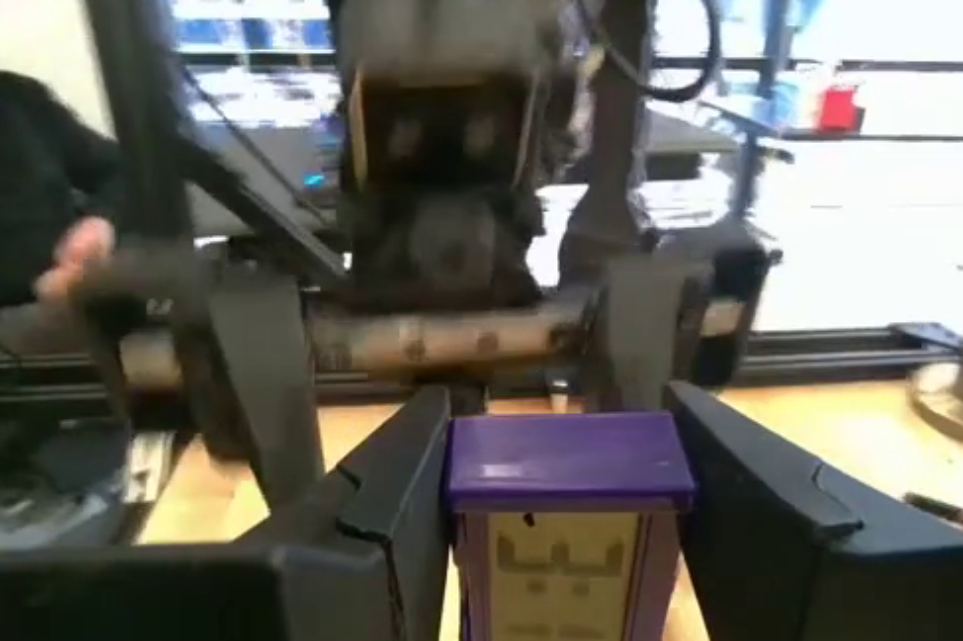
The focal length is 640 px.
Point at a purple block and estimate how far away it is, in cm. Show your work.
Position in the image: (570, 487)
Edges: (457, 534), (675, 534)
Apparent size = 675 − 457 = 218 px
Real size ≈ 2.9 cm
Depth = focal length × real size / apparent size = 640 × 2.9 / 218 = 8.5 cm
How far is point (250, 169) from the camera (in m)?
0.51
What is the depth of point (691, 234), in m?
0.18
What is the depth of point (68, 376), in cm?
56.2
